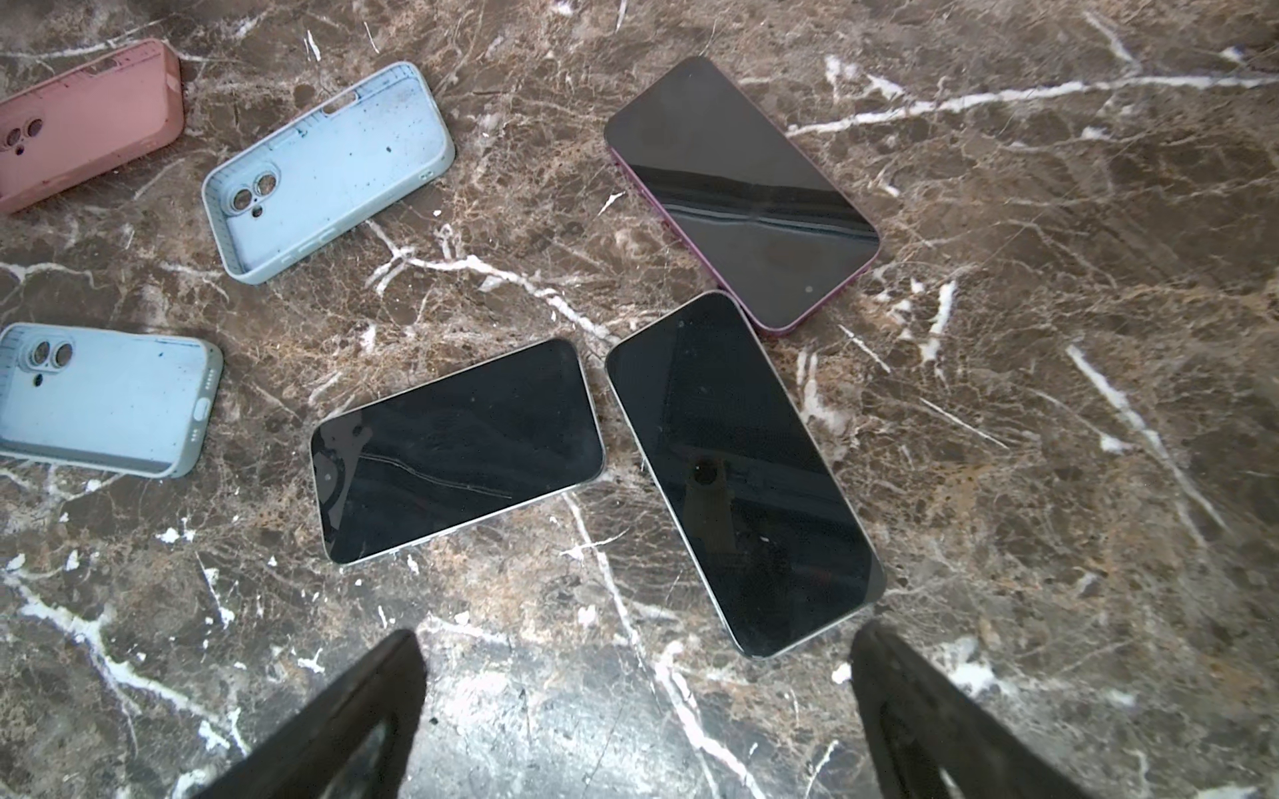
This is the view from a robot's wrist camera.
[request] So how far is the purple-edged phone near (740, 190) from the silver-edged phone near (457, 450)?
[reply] 0.186 metres.
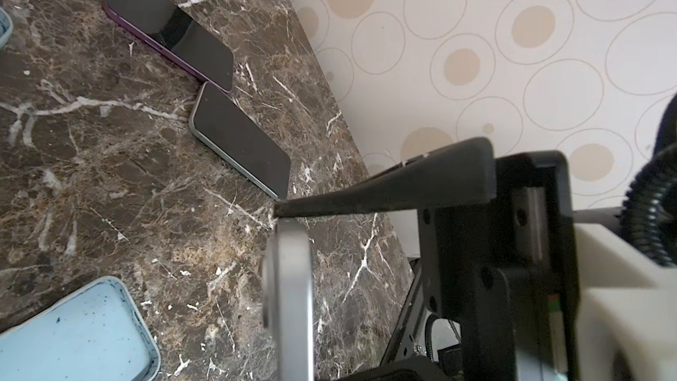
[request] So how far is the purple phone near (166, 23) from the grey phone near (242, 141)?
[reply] 0.137 metres.
